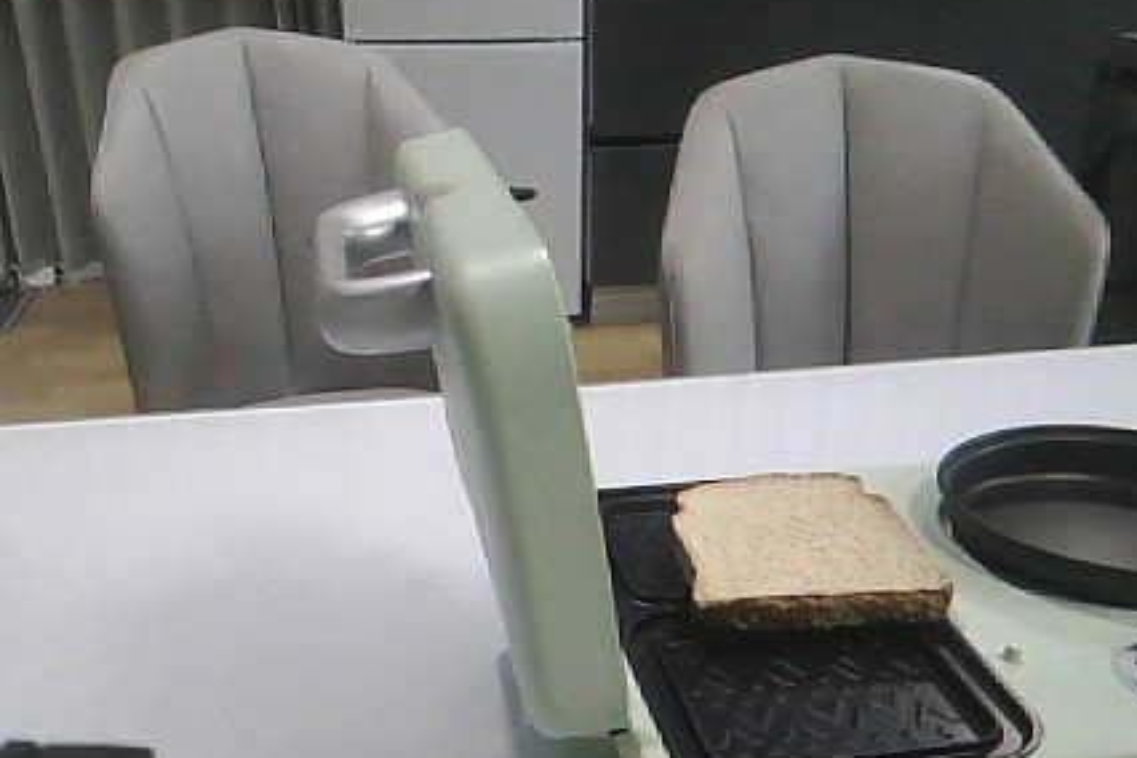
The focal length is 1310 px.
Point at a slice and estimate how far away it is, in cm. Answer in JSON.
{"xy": [783, 548], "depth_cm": 57.5}
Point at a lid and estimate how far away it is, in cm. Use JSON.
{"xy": [505, 345], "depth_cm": 35.6}
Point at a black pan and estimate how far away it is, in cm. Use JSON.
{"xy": [1127, 519], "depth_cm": 63.9}
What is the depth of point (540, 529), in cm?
37.9
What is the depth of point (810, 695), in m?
0.503
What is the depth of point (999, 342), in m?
1.439
